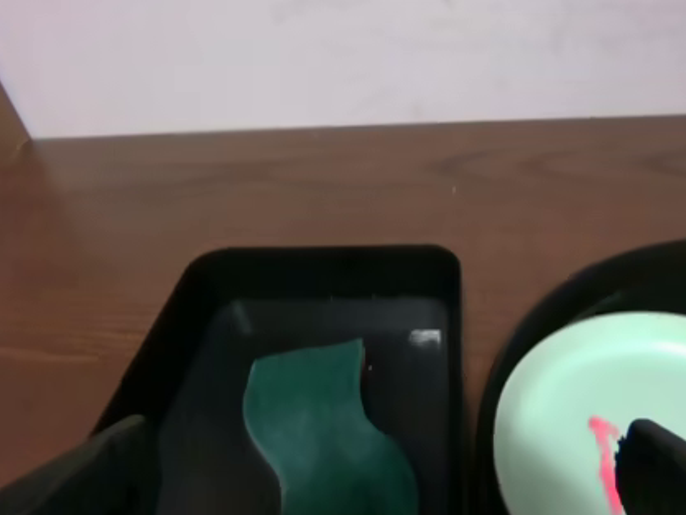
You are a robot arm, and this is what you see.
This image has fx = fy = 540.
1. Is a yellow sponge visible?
nope
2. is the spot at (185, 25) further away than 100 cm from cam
nope
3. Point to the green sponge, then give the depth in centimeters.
(328, 445), 26.4 cm
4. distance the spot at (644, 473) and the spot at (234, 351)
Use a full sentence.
Measured point to point, the spot at (644, 473) and the spot at (234, 351) are 30.9 cm apart.
